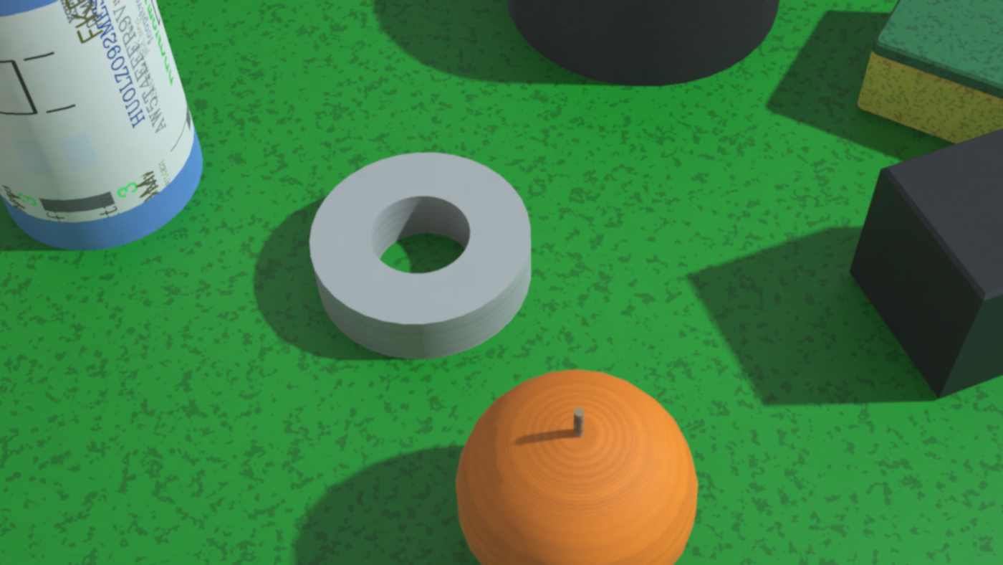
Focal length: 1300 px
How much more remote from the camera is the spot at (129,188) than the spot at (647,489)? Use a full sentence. The front-to-back separation from the spot at (647,489) back to the spot at (129,188) is 4.1 inches.
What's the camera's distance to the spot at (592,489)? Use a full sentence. In camera coordinates, the spot at (592,489) has a depth of 12.4 inches.
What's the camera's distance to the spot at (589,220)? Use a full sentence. In camera coordinates, the spot at (589,220) has a depth of 17.3 inches.
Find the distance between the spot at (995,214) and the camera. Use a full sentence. The camera sees the spot at (995,214) at a depth of 14.5 inches.
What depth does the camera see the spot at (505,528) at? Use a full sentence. The spot at (505,528) appears at a camera distance of 12.6 inches.
